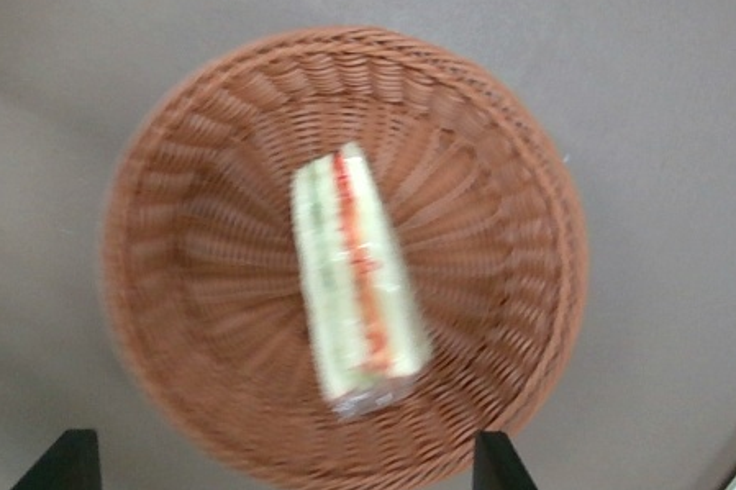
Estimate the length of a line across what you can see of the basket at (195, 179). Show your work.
Real size ≈ 28.6 cm
Edge pixels: (159, 399), (532, 120)
Size in the image = √((532 - 159)² + (399 - 120)²) = 466 px
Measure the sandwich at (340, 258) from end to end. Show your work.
Real size ≈ 15.0 cm
Edge pixels: (308, 163), (389, 404)
Size in the image = √((389 - 308)² + (404 - 163)²) = 254 px
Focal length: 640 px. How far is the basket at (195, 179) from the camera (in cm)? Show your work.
Distance = focal length · real size / size in the image = 640 · 28.6 / 466 = 39.3 cm
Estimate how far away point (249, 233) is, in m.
0.423
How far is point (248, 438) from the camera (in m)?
0.421
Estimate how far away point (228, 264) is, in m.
0.428
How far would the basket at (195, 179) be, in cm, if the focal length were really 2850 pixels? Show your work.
Distance = focal length · real size / size in the image = 2850 · 28.6 / 466 = 174.9 cm
